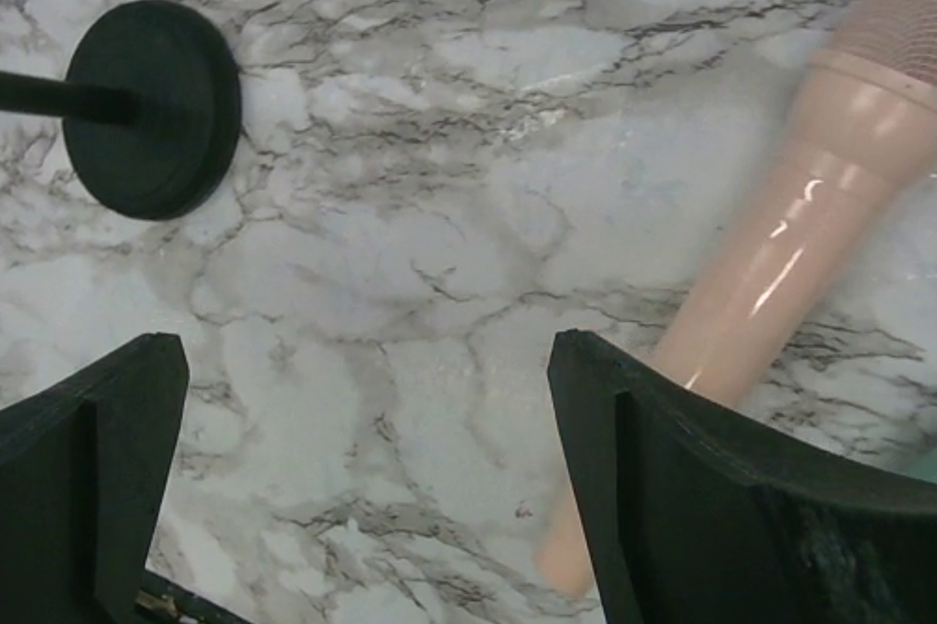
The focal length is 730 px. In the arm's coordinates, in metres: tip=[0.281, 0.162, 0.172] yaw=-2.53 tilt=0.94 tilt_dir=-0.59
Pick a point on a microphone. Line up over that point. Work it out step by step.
Microphone: pixel (895, 90)
Where the gripper would land: (558, 292)
Offset right in the image ≈ 0.105 m
Offset up in the image ≈ 0.061 m
Image right, in the arm's axes = (cos(yaw), sin(yaw)) = (cos(-2.53), sin(-2.53)) = (-0.819, -0.574)
Image up, in the arm's axes = (-sin(yaw), cos(yaw)) = (0.574, -0.819)
Move = offset right · image right + offset up · image up = 0.105 · (-0.819, -0.574) + 0.061 · (0.574, -0.819) = (-0.051, -0.110) m
Goal = tip + move = (0.281, 0.162) + (-0.051, -0.110) = (0.230, 0.052) m
Length of the move = √((-0.051)² + (-0.110)²) = 0.121 m
Lined up before moving (within 0.02 m)? 0.121 ≥ 0.02, so no
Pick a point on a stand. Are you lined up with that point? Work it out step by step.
Stand: pixel (149, 99)
Where the gripper would land: (558, 292)
Offset right in the image ≈ -0.192 m
Offset up in the image ≈ 0.092 m
Image right, in the arm's axes = (cos(yaw), sin(yaw)) = (cos(-2.53), sin(-2.53)) = (-0.819, -0.574)
Image up, in the arm's axes = (-sin(yaw), cos(yaw)) = (0.574, -0.819)
Move = offset right · image right + offset up · image up = -0.192 · (-0.819, -0.574) + 0.092 · (0.574, -0.819) = (0.210, 0.035) m
Goal = tip + move = (0.281, 0.162) + (0.210, 0.035) = (0.491, 0.197) m
Length of the move = √(0.210² + 0.035²) = 0.213 m
Lined up (within 0.02 m)? 0.213 ≥ 0.02, so no
